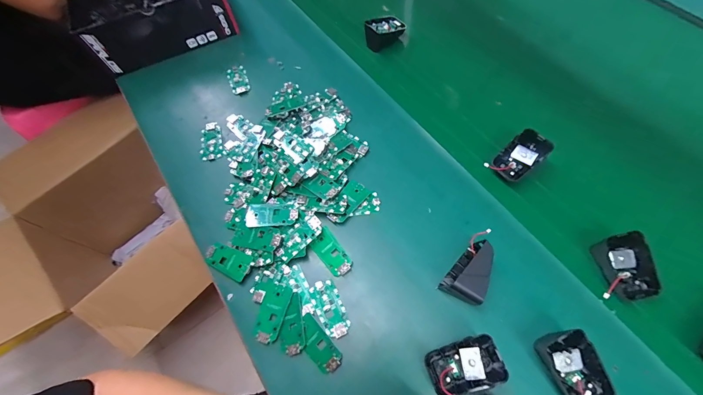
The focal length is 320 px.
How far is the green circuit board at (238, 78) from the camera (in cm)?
53.9
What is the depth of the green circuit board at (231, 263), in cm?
39.4
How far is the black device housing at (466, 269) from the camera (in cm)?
35.5
